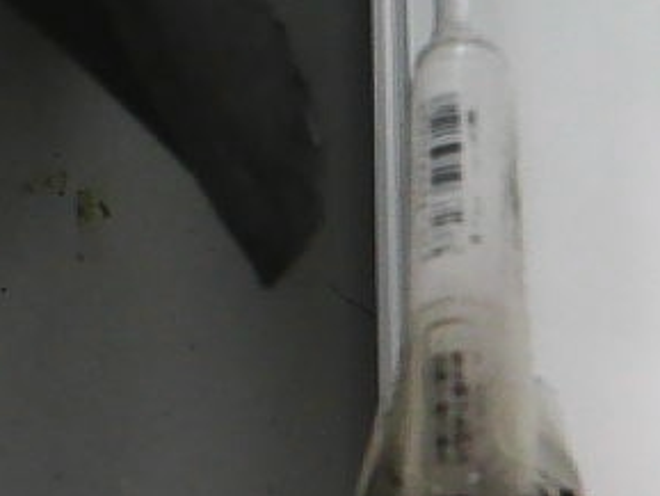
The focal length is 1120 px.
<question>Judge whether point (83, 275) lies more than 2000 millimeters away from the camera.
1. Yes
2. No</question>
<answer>2</answer>
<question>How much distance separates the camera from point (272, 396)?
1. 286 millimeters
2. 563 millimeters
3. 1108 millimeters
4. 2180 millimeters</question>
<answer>3</answer>
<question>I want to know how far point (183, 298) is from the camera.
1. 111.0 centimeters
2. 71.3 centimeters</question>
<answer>1</answer>
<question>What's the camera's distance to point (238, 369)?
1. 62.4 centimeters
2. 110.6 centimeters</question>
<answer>2</answer>
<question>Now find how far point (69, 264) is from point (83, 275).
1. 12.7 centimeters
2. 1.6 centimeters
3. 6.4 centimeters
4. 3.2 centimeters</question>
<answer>2</answer>
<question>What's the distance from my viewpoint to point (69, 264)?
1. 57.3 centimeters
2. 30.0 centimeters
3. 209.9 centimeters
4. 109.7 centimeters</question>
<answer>4</answer>
